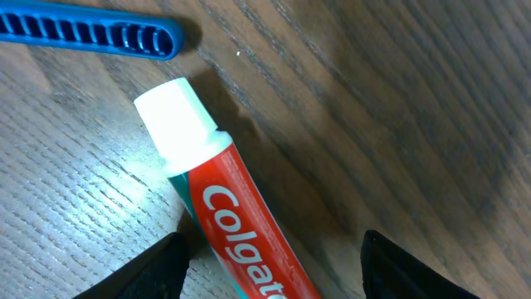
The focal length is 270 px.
[INFO] tool tip to the toothpaste tube: 38 mm.
